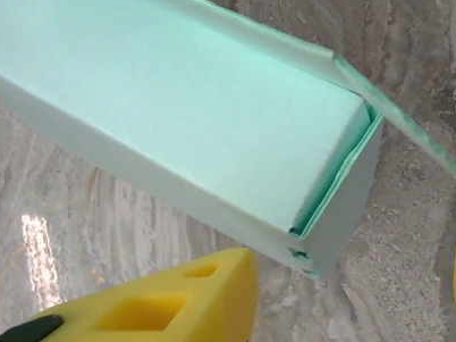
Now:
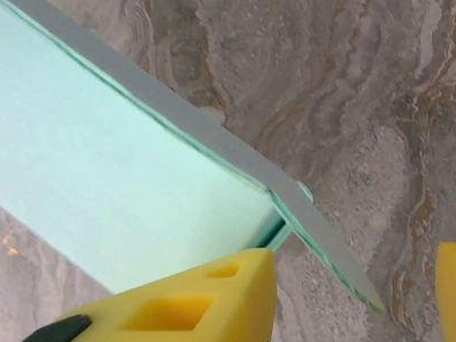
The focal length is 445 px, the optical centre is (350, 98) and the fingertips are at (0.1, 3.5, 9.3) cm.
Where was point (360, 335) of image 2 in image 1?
[438, 329]
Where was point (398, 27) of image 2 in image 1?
[427, 28]
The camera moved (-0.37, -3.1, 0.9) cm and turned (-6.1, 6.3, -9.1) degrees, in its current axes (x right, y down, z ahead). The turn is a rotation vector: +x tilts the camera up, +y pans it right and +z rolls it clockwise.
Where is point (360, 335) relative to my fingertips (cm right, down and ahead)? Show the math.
In image 1: (438, 329)
Lens distortion: small
Without the rotation = (438, 329) rotated by (6.1, -6.3, 9.1) degrees = (354, 276)
Shift in y = 276 - 335 = -59 px
Pixels from centre = 276 - 98 = 178 px
Depth = (focal length * move down - pixels from centre * move ahead) / shift = (445 * (-3.1) - 178 * 0.9) / (-59) = (-1379.5 - 160.2) / (-59) = -1539.7 / (-59) = 26.1 cm
Right of the camera ~ 0.5 cm
Down from the camera ~ 14.1 cm
Offset = (right, down, depth) - fingertips = (0.5, 14.1, 26.1) - (0.1, 3.5, 9.3) = (0.4, 10.6, 16.8) cm
Would closing now pinch that exact spot? no
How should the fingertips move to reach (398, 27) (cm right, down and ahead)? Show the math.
In image 1: (427, 28)
Lens distortion: small
Without the rotation = (427, 28) rotated by (6.1, -6.3, 9.1) degrees = (392, -11)
Shift in y = -11 - 27 = -38 px
Pixels from centre = -11 - 98 = -109 px
Depth = (focal length * move down - pixels from centre * move ahead) / shift = (445 * (-3.1) - (-109) * 0.9) / (-38) = (-1379.5 - (-98.1)) / (-38) = -1281.4 / (-38) = 33.7 cm
Right of the camera = (x - centre x) * depth / focal length = (398 - 350) * 33.7 / 445 = 3.6 cm
Down from the camera = (y - centre y) * depth / focal length = (27 - 98) * 33.7 / 445 = -5.4 cm
Offset = (right, down, depth) - fingertips = (3.6, -5.4, 33.7) - (0.1, 3.5, 9.3) = (3.5, -8.9, 24.4) cm
Would closing now pinch that exact spot? no
